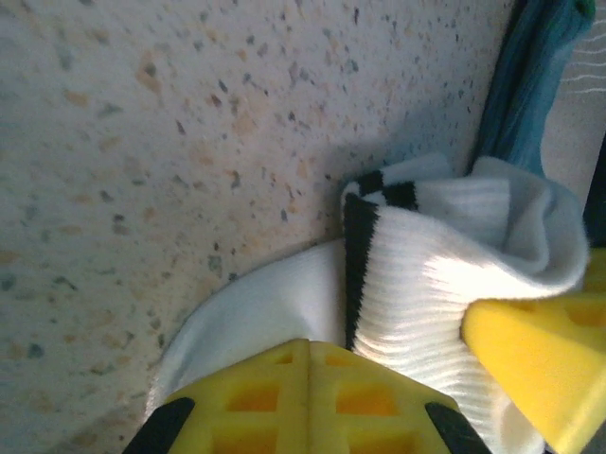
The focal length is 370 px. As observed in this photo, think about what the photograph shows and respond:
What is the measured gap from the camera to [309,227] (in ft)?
0.317

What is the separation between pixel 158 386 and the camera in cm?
7.3

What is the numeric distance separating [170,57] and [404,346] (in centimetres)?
8.6

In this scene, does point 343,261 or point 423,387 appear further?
point 343,261

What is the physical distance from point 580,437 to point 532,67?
0.142 m

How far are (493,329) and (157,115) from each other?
0.311 ft

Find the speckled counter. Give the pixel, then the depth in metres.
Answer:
(143,142), 0.061 metres

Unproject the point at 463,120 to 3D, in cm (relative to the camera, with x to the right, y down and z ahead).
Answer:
(6.6, -4.4, 15.1)

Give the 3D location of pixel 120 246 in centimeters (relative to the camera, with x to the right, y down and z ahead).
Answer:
(-3.1, 0.3, 6.3)

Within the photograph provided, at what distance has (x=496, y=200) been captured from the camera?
0.334 ft

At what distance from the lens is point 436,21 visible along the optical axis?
0.391 feet

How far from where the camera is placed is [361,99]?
0.329 feet

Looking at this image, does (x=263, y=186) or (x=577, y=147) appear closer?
(x=263, y=186)

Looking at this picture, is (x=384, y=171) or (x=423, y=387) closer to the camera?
(x=423, y=387)

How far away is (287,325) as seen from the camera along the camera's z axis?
0.089 meters

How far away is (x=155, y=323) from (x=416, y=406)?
49 mm

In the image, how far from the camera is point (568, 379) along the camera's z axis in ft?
0.273

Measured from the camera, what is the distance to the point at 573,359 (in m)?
0.082
